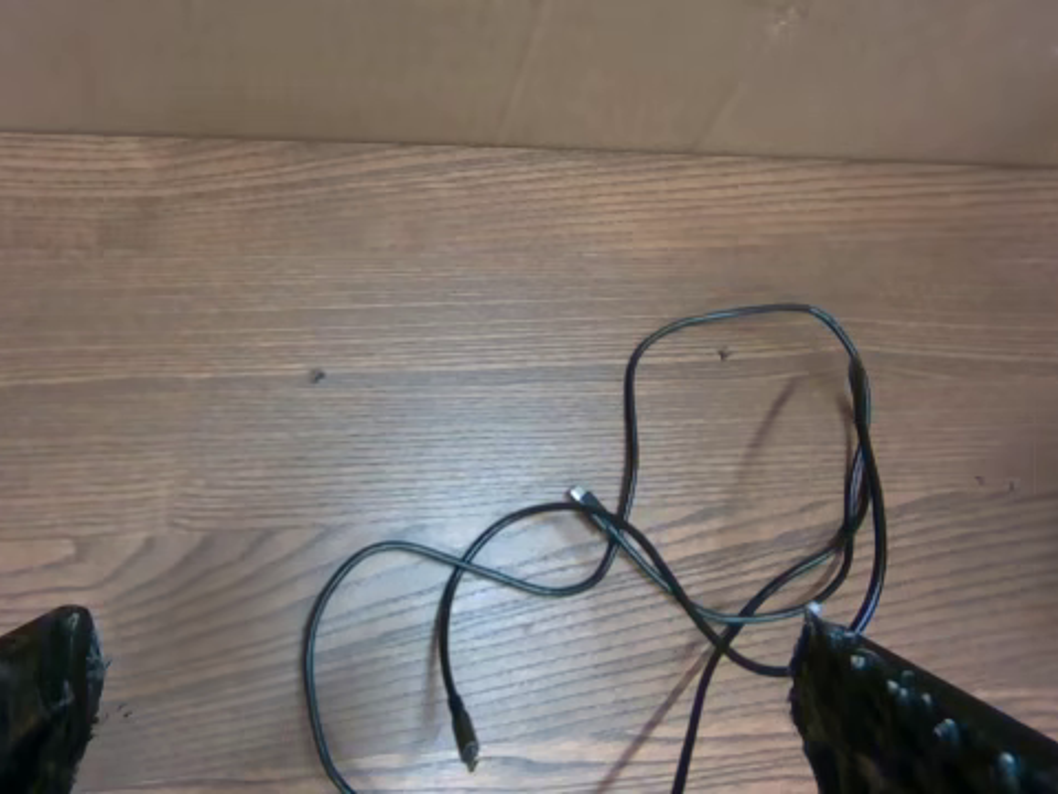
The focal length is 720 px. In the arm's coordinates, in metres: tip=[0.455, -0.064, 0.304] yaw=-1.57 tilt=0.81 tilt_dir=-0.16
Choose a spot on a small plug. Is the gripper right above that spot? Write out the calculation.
Small plug: pixel (468, 746)
Where the gripper would land: (359, 651)
Gap right in the image ≈ 0.059 m
Gap up in the image ≈ -0.048 m
Image right, in the arm's axes = (cos(yaw), sin(yaw)) = (cos(-1.57), sin(-1.57)) = (0.001, -1.000)
Image up, in the arm's axes = (-sin(yaw), cos(yaw)) = (1.000, 0.001)
Move = gap right · image right + gap up · image up = 0.059 · (0.001, -1.000) + (-0.048) · (1.000, 0.001) = (-0.048, -0.059) m
New position = tip + move = (0.455, -0.064) + (-0.048, -0.059) = (0.407, -0.123) m
Length of the move = √((-0.048)² + (-0.059)²) = 0.076 m
Lined up (within 0.02 m)? 0.076 ≥ 0.02, so no
